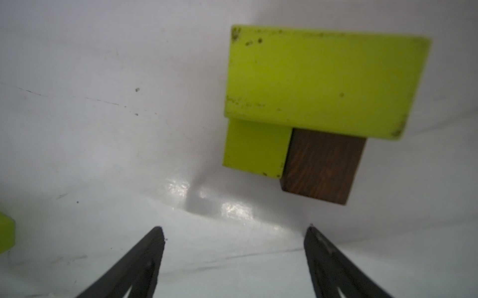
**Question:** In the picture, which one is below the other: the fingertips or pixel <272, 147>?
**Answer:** the fingertips

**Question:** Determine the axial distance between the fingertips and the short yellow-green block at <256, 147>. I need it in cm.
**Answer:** 0.6 cm

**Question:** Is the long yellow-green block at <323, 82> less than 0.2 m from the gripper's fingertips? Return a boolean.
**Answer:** true

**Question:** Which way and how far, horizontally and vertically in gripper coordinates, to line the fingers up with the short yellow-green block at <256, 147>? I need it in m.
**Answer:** right: 0.011 m and up: 0.050 m

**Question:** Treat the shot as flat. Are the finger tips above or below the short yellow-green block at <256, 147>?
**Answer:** below

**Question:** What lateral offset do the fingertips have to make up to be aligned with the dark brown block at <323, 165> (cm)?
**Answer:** right: 4.1 cm

